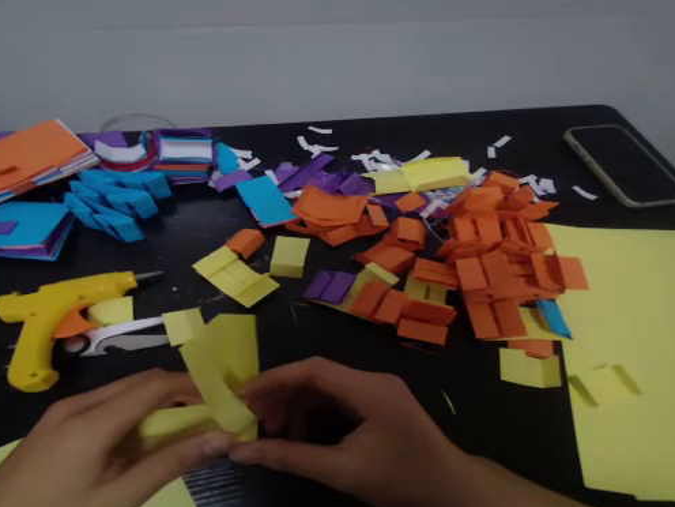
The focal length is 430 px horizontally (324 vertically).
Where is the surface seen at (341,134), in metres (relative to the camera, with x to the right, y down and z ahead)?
(0.003, -0.184, 0.509)

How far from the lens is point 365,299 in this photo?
1.189 ft

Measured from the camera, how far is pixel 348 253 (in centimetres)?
41.5

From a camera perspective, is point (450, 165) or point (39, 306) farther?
point (450, 165)

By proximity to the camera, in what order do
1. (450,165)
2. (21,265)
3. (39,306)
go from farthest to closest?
1. (450,165)
2. (21,265)
3. (39,306)

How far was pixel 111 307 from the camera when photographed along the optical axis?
13.35 inches

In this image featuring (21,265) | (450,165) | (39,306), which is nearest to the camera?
(39,306)

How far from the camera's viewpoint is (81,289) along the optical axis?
12.61 inches

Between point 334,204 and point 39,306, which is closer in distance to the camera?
point 39,306

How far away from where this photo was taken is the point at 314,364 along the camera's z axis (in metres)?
0.238

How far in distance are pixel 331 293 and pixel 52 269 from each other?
261 millimetres

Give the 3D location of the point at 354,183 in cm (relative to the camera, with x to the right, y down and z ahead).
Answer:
(1.6, -9.4, 44.5)

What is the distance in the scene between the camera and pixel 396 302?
1.187ft

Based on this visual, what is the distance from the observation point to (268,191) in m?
0.431

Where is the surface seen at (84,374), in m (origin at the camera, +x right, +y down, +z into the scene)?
(-0.191, 0.121, 0.308)

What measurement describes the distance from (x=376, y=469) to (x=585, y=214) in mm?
401

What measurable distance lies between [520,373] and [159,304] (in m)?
0.299

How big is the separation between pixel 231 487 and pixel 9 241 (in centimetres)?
40.5

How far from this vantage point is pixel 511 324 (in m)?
0.366

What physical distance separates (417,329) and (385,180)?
195 mm

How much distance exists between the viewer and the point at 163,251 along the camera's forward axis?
393 mm

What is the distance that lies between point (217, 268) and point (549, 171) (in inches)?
15.36
